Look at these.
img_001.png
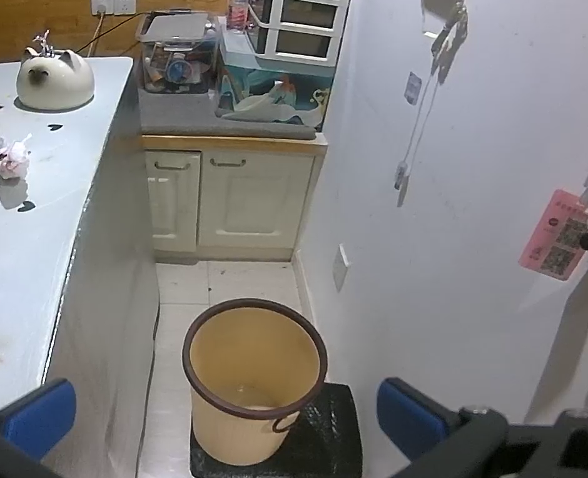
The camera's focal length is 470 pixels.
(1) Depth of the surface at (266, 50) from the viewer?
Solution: 122.6 centimeters
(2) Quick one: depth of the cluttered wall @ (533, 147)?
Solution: 53.7 centimeters
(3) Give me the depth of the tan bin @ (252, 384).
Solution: 96.8 centimeters
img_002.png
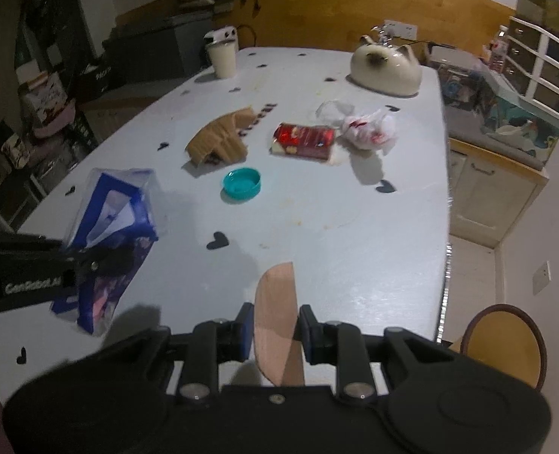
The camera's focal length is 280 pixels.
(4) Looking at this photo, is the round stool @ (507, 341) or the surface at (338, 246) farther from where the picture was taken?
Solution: The round stool @ (507, 341)
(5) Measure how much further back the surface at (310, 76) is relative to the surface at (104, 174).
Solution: 49.4 centimeters
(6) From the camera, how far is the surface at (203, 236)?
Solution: 32.9 centimeters
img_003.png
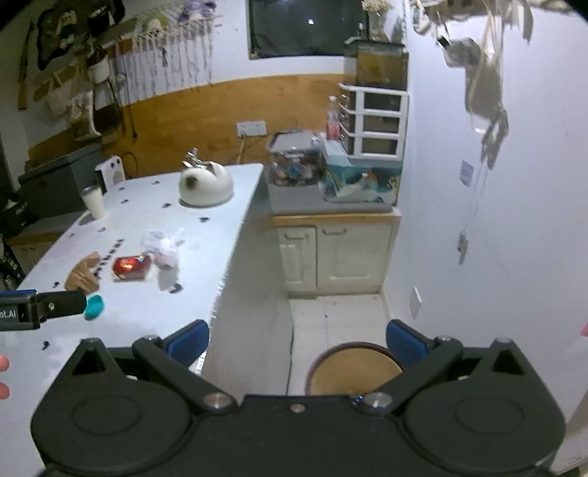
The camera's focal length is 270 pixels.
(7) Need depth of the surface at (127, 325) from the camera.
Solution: 41.2 centimeters
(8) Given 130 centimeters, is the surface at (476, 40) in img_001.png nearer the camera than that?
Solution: Yep
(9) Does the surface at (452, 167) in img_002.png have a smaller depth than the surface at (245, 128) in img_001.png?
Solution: Yep
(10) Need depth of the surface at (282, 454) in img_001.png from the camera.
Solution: 91.4 centimeters
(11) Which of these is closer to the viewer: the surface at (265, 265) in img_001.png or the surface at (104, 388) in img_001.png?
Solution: The surface at (104, 388) in img_001.png
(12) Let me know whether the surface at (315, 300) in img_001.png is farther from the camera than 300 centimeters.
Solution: Nope
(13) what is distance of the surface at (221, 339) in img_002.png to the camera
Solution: 9.2 centimeters
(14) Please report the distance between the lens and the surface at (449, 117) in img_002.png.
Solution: 88.7 centimeters
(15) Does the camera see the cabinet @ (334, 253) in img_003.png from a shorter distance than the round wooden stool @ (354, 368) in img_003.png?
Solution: Nope
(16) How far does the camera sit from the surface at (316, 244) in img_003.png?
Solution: 124.9 centimeters
